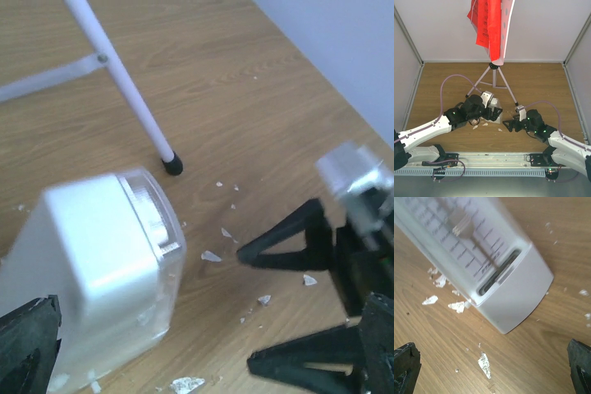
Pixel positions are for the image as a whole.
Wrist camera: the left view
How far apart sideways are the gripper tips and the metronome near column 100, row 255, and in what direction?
Left by 3.2 cm
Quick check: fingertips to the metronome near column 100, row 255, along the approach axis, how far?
0.9 cm
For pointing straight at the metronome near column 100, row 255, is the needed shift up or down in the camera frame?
Up
